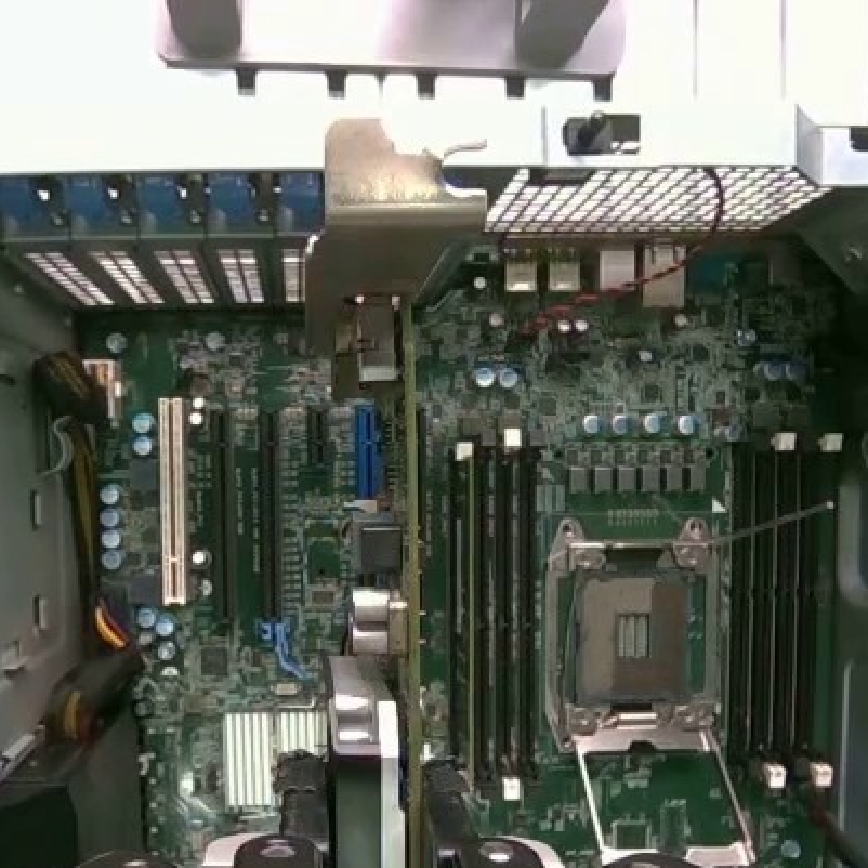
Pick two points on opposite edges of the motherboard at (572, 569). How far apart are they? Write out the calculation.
Real size ≈ 31.7 cm
Edges: (102, 551), (827, 579)
Size in pixels = sqrt((827 - 102)^2 + (579 - 551)^2) = 726 px
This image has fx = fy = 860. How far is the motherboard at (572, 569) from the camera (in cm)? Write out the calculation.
Depth = focal length * real size / size in pixels = 860 * 31.7 / 726 = 37.6 cm
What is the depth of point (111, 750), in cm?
31.1
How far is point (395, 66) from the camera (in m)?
0.374
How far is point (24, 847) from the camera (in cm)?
24.7
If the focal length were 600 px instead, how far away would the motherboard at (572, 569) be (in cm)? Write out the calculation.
Depth = focal length * real size / size in pixels = 600 * 31.7 / 726 = 26.2 cm
